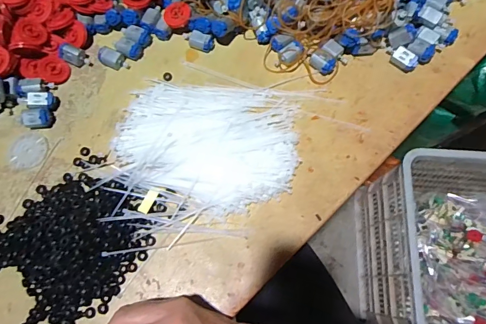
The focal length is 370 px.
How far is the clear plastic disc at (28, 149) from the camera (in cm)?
39.9
